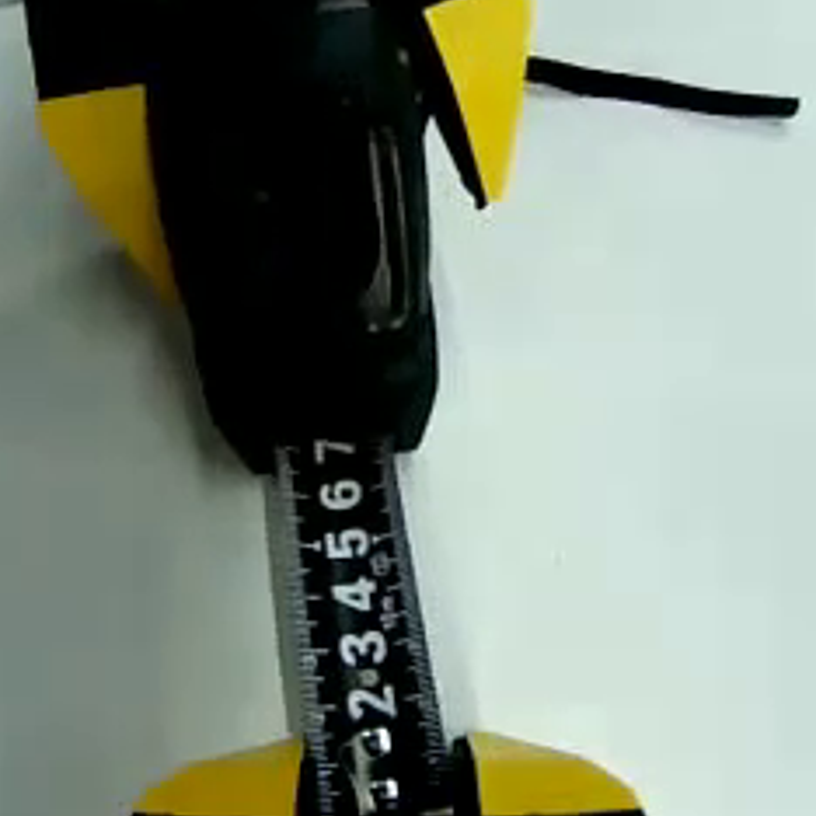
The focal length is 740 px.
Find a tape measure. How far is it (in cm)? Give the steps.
Pixel: (364, 692)
Edge pixels: (286, 647), (420, 622)
Size in the image = √((420 − 286)² + (647 − 622)²) = 136 px
Real size ≈ 2.4 cm
Distance from the camera = focal length × real size ÷ size in the image = 740 × 2.4 ÷ 136 = 13.1 cm
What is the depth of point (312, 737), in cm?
11.5
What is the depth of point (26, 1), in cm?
10.4
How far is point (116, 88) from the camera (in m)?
0.116
